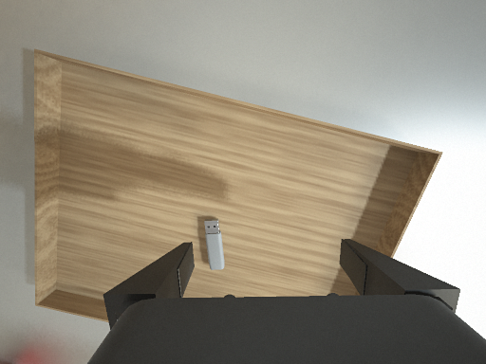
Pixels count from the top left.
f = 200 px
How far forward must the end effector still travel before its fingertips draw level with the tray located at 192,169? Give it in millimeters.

Around 61 mm

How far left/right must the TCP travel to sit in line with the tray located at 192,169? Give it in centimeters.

5.8 cm to the left

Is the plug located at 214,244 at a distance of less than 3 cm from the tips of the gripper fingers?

Nope

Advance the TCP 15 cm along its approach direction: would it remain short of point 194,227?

Nope

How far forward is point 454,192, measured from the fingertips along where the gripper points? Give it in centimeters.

Around 6.0 cm

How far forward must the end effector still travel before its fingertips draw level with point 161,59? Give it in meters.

Around 0.064 m

